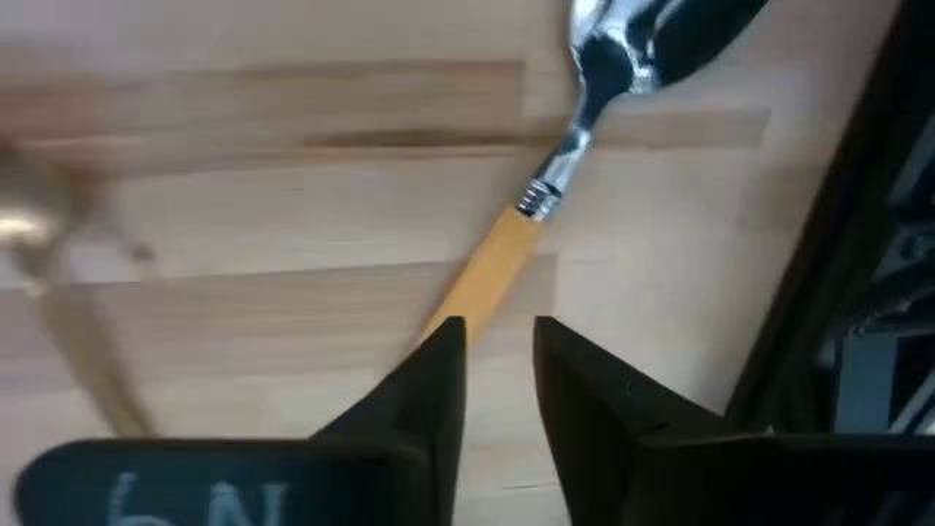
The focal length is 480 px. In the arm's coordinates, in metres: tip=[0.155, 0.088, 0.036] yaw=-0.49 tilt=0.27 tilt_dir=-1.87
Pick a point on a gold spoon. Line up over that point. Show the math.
Gold spoon: pixel (37, 203)
Going straight down, the gripper lands at: (494, 243)
Error right in the image: about -0.117 m
Error up in the image: about 0.020 m
Image right, in the arm's axes = (cos(yaw), sin(yaw)) = (cos(-0.49), sin(-0.49)) = (0.882, -0.471)
Image up, in the arm's axes = (-sin(yaw), cos(yaw)) = (0.471, 0.882)
Move = error right * image right + error up * image up = -0.117 * (0.882, -0.471) + 0.020 * (0.471, 0.882) = (-0.094, 0.073) m
Goal = tip + move = (0.155, 0.088) + (-0.094, 0.073) = (0.061, 0.161) m
Length of the move = sqrt((-0.094)^2 + 0.073^2) = 0.119 m
Lined up before the move (within 0.02 m)? 0.119 >= 0.02, so no
